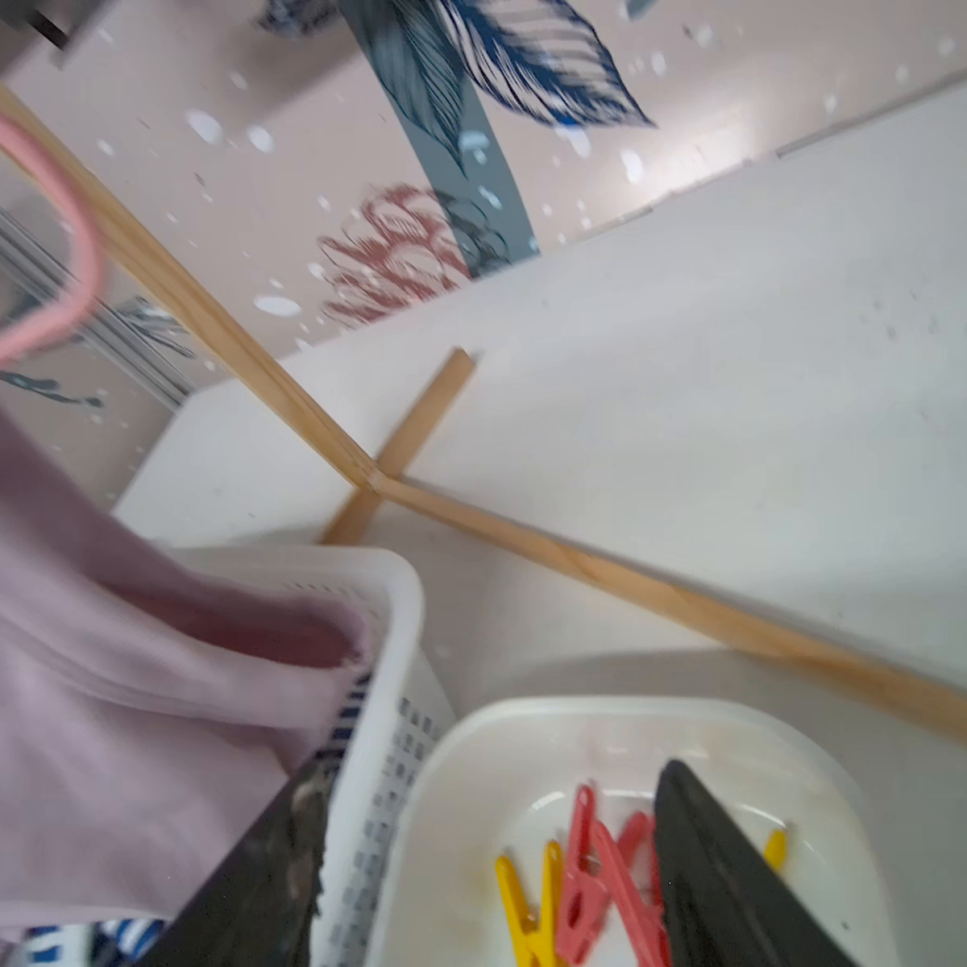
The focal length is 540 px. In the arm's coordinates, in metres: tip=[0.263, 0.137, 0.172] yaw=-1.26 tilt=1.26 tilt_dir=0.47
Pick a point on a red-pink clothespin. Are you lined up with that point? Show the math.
Red-pink clothespin: pixel (583, 901)
Going straight down, the gripper lands at: (692, 918)
Gap right in the picture ≈ -0.036 m
Gap up in the picture ≈ 0.004 m
Picture right, in the arm's axes = (cos(yaw), sin(yaw)) = (cos(-1.26), sin(-1.26)) = (0.306, -0.952)
Picture up, in the arm's axes = (-sin(yaw), cos(yaw)) = (0.952, 0.306)
Move = gap right × picture right + gap up × picture up = -0.036 × (0.306, -0.952) + 0.004 × (0.952, 0.306) = (-0.007, 0.035) m
Goal = tip + move = (0.263, 0.137) + (-0.007, 0.035) = (0.256, 0.172) m
Length of the move = √((-0.007)² + 0.035²) = 0.036 m
Lined up (within 0.02 m)? 0.036 ≥ 0.02, so no
